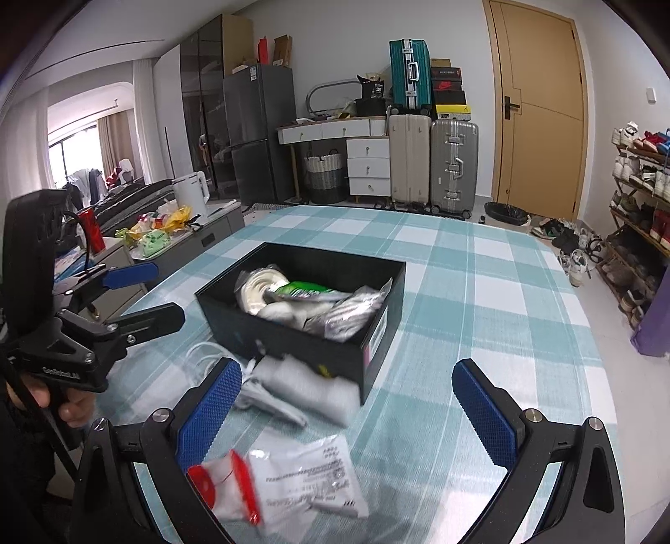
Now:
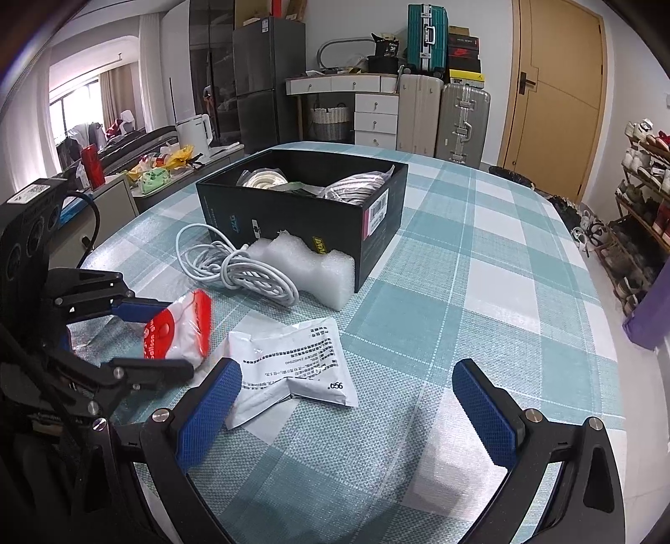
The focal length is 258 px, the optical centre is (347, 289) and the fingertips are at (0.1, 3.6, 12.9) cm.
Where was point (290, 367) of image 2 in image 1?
[308, 484]
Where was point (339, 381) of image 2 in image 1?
[351, 499]
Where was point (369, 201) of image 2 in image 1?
[368, 332]
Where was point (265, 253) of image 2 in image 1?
[273, 380]
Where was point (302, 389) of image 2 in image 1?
[320, 506]
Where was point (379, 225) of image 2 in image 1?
[380, 343]
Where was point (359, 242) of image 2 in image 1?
[362, 374]
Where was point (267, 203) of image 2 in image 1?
[270, 331]
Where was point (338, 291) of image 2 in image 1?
[345, 415]
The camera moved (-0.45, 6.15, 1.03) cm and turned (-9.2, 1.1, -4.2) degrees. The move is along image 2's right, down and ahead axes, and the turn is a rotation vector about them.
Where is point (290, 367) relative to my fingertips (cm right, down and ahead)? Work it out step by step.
Match in image 1: (308, 484)
Lens distortion: too large to triangulate
Estimated depth ≈ 14.6 cm
Right of the camera ≈ -3.4 cm
Down from the camera ≈ 4.6 cm
From the fingertips = (right, down, depth) − fingertips = (-3.4, 4.6, 14.6) − (0.1, 3.6, 12.9) = (-3.5, 1.0, 1.7) cm
Between the fingers? maybe
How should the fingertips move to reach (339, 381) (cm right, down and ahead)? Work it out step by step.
Match in image 1: (351, 499)
Lens distortion: too large to triangulate
Estimated depth ≈ 13.1 cm
Right of the camera = (x − centre x) × depth ÷ focal length = (339 − 347) × 13.1 ÷ 258 = -0.4 cm
Down from the camera = (y − centre y) × depth ÷ focal length = (381 − 289) × 13.1 ÷ 258 = 4.7 cm
From the fingertips = (right, down, depth) − fingertips = (-0.4, 4.7, 13.1) − (0.1, 3.6, 12.9) = (-0.5, 1.1, 0.2) cm
Between the fingers? maybe
